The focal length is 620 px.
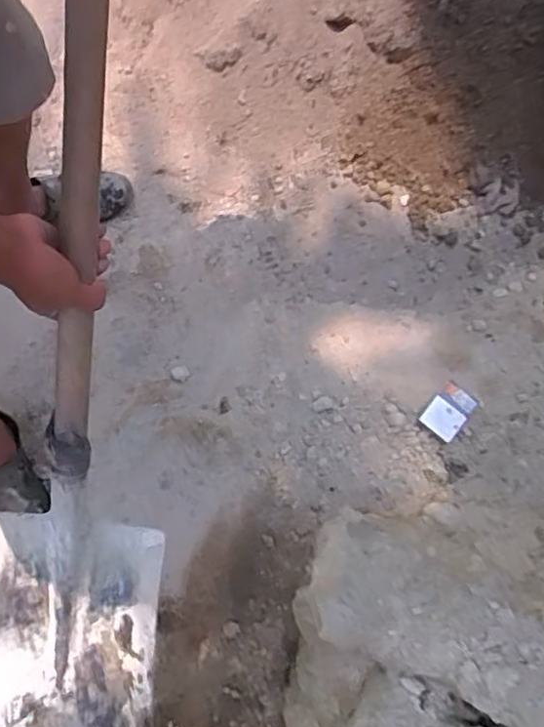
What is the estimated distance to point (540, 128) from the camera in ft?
3.714

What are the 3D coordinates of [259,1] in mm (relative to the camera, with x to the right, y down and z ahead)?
(-29, -627, 1020)

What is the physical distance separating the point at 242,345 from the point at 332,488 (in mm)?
272

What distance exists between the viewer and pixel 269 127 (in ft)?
3.648

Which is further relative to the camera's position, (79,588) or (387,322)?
(387,322)

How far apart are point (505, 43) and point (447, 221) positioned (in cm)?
29.4

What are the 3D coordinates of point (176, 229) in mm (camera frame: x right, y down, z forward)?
(-185, -252, 1105)

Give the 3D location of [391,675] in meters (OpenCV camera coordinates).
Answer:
(0.118, 0.341, 0.778)

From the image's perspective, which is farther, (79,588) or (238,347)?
(238,347)

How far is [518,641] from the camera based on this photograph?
2.447 feet

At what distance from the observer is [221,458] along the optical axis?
1070 millimetres

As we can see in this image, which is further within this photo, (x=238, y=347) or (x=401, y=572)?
(x=238, y=347)

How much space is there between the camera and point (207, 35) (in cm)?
106.1

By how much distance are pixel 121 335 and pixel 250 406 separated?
254 millimetres

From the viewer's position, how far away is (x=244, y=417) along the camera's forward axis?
107.3 cm

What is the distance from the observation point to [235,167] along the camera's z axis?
112.0 centimetres

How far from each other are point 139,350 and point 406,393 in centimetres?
45.4

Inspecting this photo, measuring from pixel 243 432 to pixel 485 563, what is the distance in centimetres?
39.6

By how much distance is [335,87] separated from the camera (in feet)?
3.609

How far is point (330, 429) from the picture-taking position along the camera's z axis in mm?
1072

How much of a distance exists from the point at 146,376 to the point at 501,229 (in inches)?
26.20
